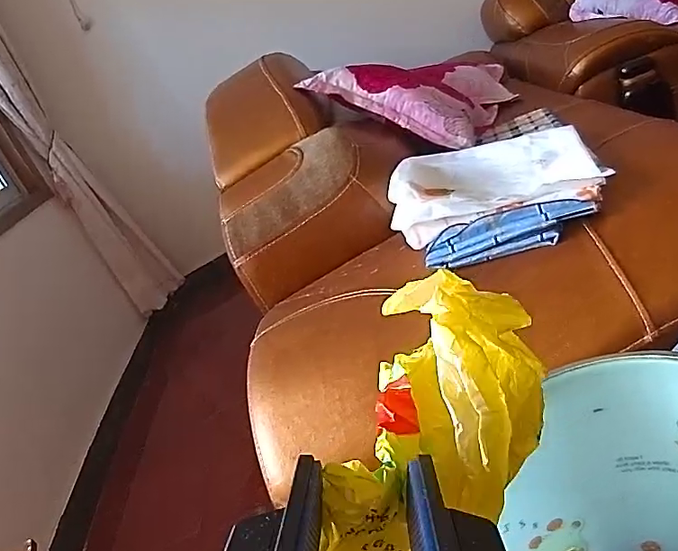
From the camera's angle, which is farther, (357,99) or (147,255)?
(147,255)

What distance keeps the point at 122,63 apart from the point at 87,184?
1.922 feet

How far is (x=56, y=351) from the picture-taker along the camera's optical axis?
1794mm

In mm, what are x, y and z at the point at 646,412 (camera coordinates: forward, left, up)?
(279, -177, -76)

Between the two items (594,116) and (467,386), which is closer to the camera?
(467,386)

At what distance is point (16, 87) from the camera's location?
199.5 centimetres

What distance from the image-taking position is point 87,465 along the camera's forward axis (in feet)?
5.38

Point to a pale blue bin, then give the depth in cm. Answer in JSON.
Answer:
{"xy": [677, 411], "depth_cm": 26.2}

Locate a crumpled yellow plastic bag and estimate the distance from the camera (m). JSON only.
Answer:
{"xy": [470, 393], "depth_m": 0.124}

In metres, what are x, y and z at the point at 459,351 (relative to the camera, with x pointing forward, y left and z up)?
(0.128, -0.028, -0.018)

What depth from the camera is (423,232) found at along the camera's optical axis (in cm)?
89.8

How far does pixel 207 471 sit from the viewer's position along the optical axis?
1497mm

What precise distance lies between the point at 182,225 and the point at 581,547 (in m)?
2.49

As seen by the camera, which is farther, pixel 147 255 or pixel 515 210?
pixel 147 255

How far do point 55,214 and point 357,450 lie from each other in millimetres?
1942

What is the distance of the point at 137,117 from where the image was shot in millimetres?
2401

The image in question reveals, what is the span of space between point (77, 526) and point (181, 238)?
1.50 m

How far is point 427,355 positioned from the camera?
0.452 ft

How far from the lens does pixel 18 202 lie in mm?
1955
